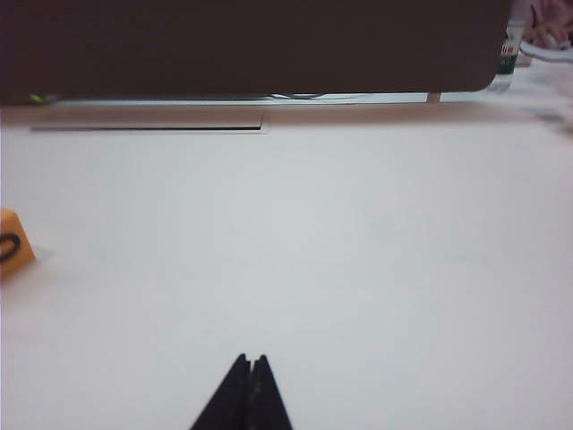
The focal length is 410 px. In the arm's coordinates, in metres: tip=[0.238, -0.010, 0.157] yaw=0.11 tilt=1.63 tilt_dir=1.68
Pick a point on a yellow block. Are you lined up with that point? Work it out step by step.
Yellow block: pixel (12, 248)
Going straight down, the gripper lands: below the image
Error right in the image ~ -0.239 m
Error up in the image ~ 0.223 m
Image right, in the arm's axes = (cos(yaw), sin(yaw)) = (cos(0.11), sin(0.11)) = (0.994, 0.110)
Image up, in the arm's axes = (-sin(yaw), cos(yaw)) = (-0.110, 0.994)
Move = error right * image right + error up * image up = -0.239 * (0.994, 0.110) + 0.223 * (-0.110, 0.994) = (-0.262, 0.195) m
New position = tip + move = (0.238, -0.010) + (-0.262, 0.195) = (-0.024, 0.185) m
Length of the move = sqrt((-0.262)**2 + 0.195**2) = 0.327 m
Lined up (within 0.02 m)? 0.327 >= 0.02, so no
